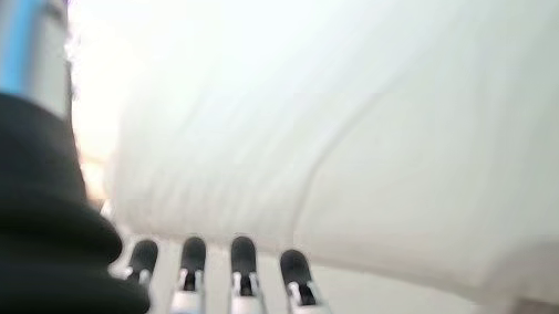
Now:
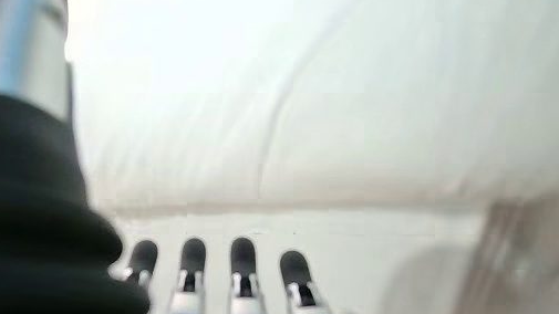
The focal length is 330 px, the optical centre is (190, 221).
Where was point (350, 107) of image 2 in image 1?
[385, 181]
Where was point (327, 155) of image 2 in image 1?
[359, 222]
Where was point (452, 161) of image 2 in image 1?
[480, 250]
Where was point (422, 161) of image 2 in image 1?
[451, 245]
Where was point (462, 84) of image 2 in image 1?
[496, 177]
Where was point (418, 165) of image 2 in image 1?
[447, 248]
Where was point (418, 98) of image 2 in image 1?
[452, 184]
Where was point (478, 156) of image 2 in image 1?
[506, 250]
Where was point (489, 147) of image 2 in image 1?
[518, 243]
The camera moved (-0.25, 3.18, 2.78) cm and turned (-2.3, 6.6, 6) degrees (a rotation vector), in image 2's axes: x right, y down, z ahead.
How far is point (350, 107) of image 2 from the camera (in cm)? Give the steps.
In image 1: (385, 181)
Lens distortion: small
Corrected for the turn = (385, 181) rotated by (2.3, -6.6, -6) degrees = (332, 153)
Shift in y = 153 - 107 = 46 px
Pixels from centre = 153 - 221 = -68 px
Depth = (focal length · move down - pixels from centre · move ahead) / shift = (330 · 3.18 - (-68) · 2.78) / 46 = (1049.4 - (-189.04)) / 46 = 1238.44 / 46 = 26.9 cm
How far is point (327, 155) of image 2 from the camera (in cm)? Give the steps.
In image 1: (359, 222)
Lens distortion: small
Corrected for the turn = (359, 222) rotated by (2.3, -6.6, -6) degrees = (312, 194)
Shift in y = 194 - 155 = 39 px
Pixels from centre = 194 - 221 = -27 px
Depth = (focal length · move down - pixels from centre · move ahead) / shift = (330 · 3.18 - (-27) · 2.78) / 39 = (1049.4 - (-75.06)) / 39 = 1124.46 / 39 = 28.8 cm
